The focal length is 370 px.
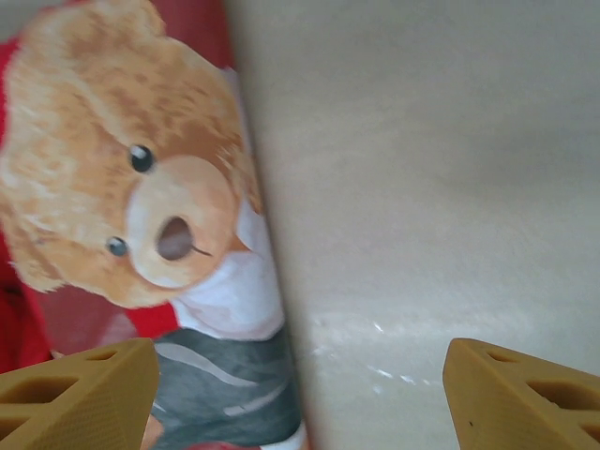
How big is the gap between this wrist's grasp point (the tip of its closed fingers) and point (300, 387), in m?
0.106

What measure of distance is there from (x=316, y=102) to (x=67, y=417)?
124 mm

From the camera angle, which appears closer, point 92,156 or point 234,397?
point 92,156

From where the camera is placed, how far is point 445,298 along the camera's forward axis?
0.485ft

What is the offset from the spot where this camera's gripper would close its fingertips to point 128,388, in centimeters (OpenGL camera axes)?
(-3.8, -0.3, 1.3)

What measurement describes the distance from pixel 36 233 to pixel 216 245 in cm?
7.5

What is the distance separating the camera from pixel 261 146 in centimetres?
15.7

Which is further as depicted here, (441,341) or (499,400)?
(441,341)

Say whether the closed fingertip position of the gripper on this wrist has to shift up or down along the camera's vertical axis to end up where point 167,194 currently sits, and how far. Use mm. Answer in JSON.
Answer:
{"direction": "up", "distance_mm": 44}

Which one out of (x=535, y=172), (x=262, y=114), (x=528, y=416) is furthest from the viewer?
(x=262, y=114)

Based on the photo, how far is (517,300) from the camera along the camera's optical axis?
138 mm

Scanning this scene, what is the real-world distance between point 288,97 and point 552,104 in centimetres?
9.2

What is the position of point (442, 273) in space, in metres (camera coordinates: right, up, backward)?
(0.057, -0.020, -0.145)

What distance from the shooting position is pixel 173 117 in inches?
5.27

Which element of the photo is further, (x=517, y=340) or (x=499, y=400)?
(x=517, y=340)

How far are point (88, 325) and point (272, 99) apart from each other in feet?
0.405

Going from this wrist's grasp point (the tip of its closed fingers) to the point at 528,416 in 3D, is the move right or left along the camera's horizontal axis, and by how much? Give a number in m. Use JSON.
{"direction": "right", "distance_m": 0.038}

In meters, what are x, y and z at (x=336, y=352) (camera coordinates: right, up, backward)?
(0.018, -0.061, -0.173)

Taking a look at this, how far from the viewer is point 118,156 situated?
0.441 feet

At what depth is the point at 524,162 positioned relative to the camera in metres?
0.125

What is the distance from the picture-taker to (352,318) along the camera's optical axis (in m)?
0.165

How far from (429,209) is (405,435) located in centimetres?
11.0

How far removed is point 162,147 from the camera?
13.5 cm

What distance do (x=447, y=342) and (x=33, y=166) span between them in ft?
0.585

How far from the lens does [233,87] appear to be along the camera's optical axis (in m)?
0.143

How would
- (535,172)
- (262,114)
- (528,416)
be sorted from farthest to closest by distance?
(262,114), (535,172), (528,416)

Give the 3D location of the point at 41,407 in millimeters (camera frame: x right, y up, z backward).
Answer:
(-43, -31, -61)
